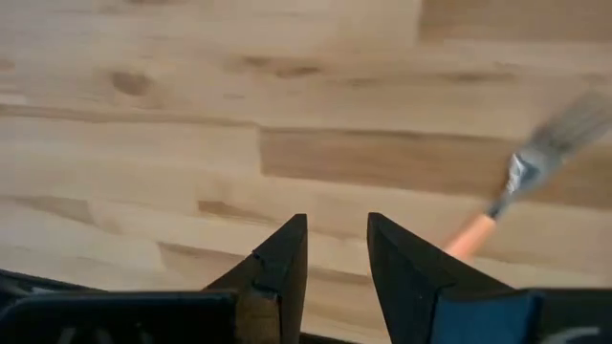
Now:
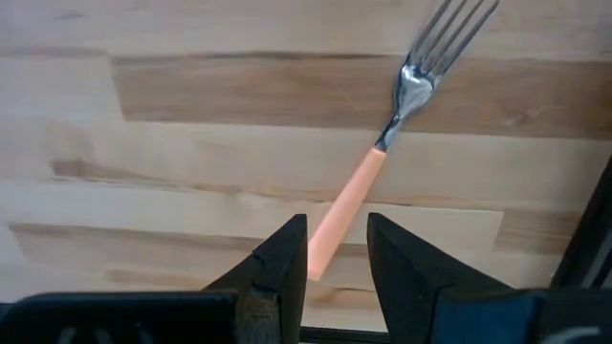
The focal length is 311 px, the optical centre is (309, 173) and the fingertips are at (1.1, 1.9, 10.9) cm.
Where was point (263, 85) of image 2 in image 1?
[386, 156]
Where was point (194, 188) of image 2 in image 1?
[312, 231]
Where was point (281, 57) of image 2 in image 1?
[406, 136]
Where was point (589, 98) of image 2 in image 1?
out of view
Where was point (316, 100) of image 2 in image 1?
[432, 171]
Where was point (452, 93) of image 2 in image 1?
[569, 173]
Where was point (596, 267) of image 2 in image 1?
out of view
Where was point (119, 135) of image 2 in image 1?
[255, 186]
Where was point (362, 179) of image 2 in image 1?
[470, 239]
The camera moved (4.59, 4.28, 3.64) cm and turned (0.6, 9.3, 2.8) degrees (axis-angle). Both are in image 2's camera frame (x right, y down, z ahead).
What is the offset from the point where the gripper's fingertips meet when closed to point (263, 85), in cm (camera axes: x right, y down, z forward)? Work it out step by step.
In image 1: (386, 156)
Lens distortion: small
Corrected for the turn = (386, 156) rotated by (-0.6, -9.3, -2.8) degrees = (333, 157)
Parallax in y = 157 - 85 = 72 px
Pixels from centre = 157 - 173 = -16 px
Depth = (focal length × move down - pixels from centre × move ahead) / parallax = (311 × 4.28 - (-16) × 3.64) / 72 = (1331.08 - (-58.24)) / 72 = 1389.32 / 72 = 19.3 cm
Right of the camera = (x - centre x) × depth / focal length = (263 - 309) × 19.3 / 311 = -2.9 cm
Down from the camera = (y - centre y) × depth / focal length = (85 - 173) × 19.3 / 311 = -5.5 cm
Offset = (right, down, depth) - fingertips = (-2.9, -5.5, 19.3) - (1.1, 1.9, 10.9) = (-4.0, -7.4, 8.4) cm
Between the fingers? no
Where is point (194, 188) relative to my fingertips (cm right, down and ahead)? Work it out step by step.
In image 1: (312, 231)
Lens distortion: small
Corrected for the turn = (312, 231) rotated by (-0.6, -9.3, -2.8) degrees = (264, 236)
Parallax in x = 264 - 194 = 70 px
Pixels from centre = 264 - 309 = -45 px
Depth = (focal length × move right - pixels from centre × move ahead) / parallax = (311 × 4.59 - (-45) × 3.64) / 70 = (1427.49 - (-163.8)) / 70 = 1591.29 / 70 = 22.7 cm
Right of the camera = (x - centre x) × depth / focal length = (194 - 309) × 22.7 / 311 = -8.4 cm
Down from the camera = (y - centre y) × depth / focal length = (188 - 173) × 22.7 / 311 = 1.1 cm
Offset = (right, down, depth) - fingertips = (-8.4, 1.1, 22.7) - (1.1, 1.9, 10.9) = (-9.5, -0.8, 11.8) cm
Between the fingers? no
